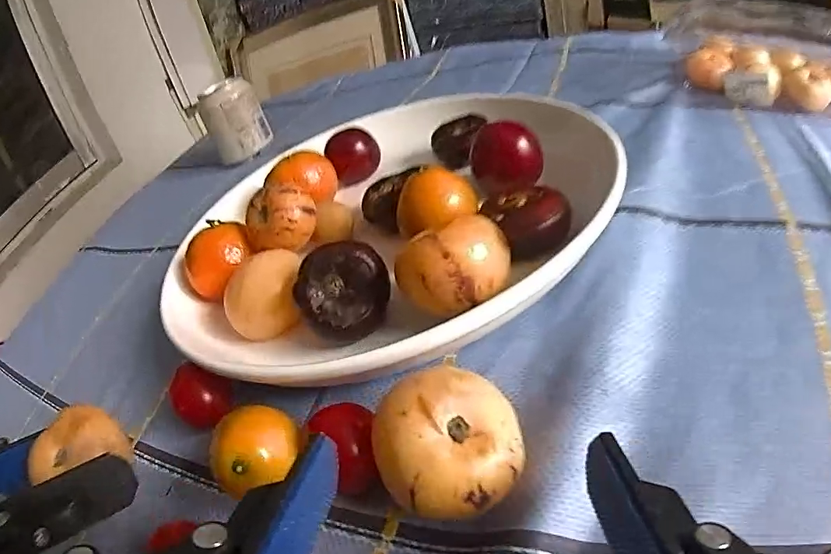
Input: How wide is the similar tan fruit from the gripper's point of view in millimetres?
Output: 43 mm
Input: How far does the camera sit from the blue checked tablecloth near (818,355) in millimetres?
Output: 147 mm
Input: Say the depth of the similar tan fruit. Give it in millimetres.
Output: 129 mm
